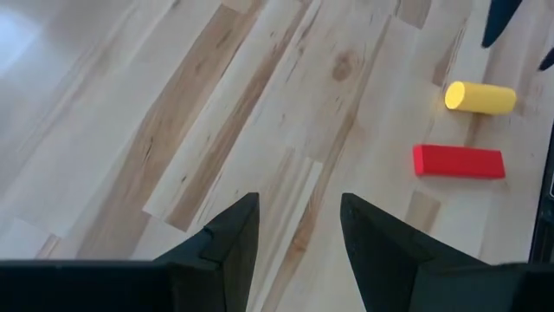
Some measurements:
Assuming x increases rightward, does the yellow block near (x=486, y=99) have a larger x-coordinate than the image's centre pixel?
yes
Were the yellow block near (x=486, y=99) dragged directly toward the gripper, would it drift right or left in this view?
left
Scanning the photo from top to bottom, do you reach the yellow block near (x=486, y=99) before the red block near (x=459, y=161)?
yes
